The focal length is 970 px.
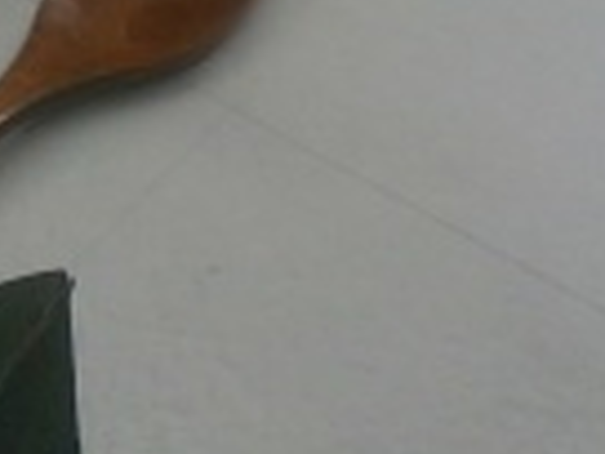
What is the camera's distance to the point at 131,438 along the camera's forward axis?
0.163 metres

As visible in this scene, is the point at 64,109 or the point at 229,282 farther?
the point at 64,109

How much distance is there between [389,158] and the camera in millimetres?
200

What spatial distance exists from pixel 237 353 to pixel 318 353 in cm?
1.4

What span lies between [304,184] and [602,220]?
0.195ft

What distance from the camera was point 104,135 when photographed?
202 millimetres

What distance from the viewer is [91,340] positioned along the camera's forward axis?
0.174 meters

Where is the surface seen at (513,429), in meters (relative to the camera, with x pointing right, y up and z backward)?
(0.036, -0.035, -0.166)

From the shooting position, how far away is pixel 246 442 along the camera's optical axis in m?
0.163

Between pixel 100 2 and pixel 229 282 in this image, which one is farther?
pixel 100 2

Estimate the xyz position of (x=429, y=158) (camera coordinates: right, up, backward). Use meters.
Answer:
(0.026, 0.014, -0.201)

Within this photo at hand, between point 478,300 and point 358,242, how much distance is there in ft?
0.083

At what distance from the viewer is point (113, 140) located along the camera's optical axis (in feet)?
0.661

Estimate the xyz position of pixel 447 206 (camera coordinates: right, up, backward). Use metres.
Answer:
(0.029, 0.004, -0.194)

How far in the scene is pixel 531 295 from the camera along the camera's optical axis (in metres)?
0.183

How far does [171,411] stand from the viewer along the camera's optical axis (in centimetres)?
16.6

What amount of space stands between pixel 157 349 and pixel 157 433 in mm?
16

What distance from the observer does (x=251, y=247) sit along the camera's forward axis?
0.187m

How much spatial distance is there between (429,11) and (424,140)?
0.039 m
